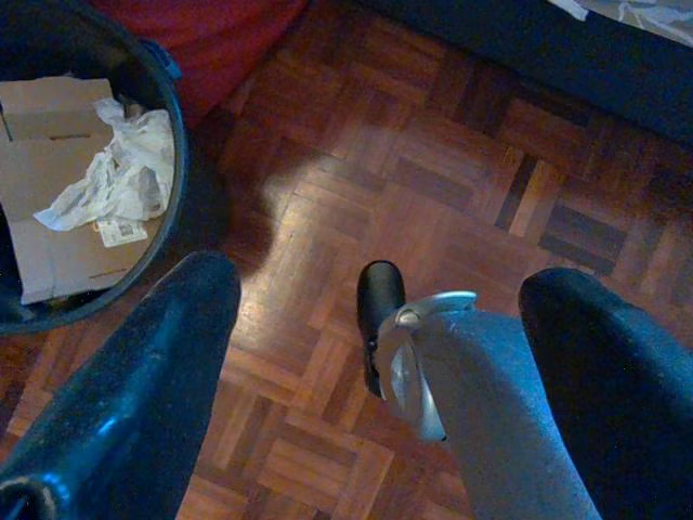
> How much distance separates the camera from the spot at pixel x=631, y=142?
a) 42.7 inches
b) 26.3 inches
b
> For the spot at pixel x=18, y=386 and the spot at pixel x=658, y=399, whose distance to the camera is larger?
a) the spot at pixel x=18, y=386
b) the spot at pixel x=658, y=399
a
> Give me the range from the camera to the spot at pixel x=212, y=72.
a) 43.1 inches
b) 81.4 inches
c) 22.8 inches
c
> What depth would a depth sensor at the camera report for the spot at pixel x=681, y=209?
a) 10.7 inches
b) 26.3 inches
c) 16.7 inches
b
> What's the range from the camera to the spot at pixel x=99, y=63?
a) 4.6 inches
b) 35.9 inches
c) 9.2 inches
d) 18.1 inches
d
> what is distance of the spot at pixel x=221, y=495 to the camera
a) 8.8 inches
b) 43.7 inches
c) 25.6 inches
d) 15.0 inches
c
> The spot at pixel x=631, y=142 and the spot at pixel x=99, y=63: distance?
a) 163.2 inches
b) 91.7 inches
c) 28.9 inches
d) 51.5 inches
c
